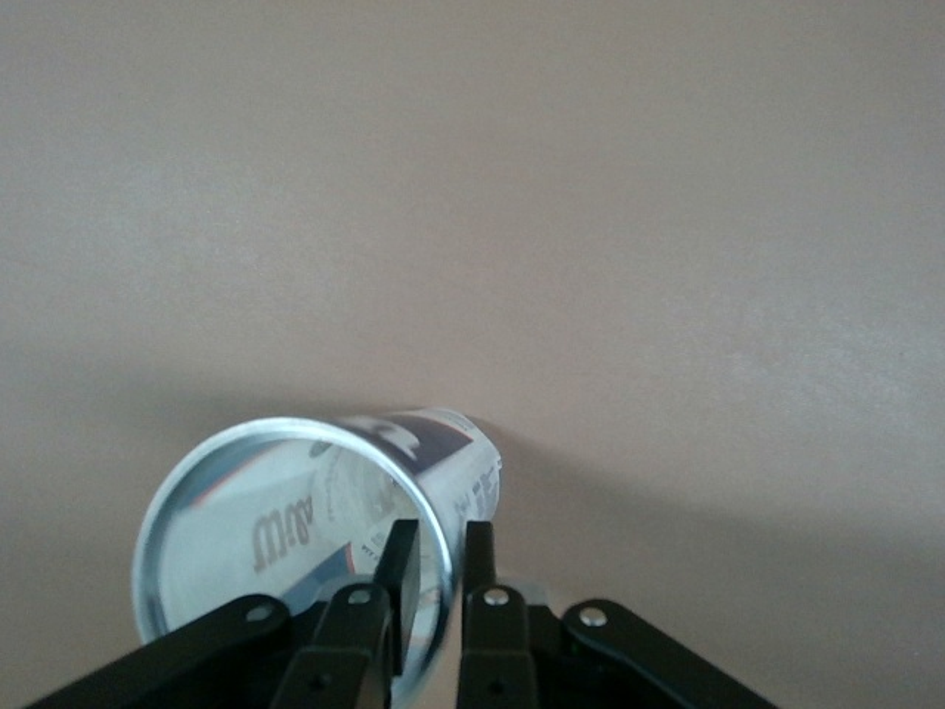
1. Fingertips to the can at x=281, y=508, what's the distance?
0.076 m
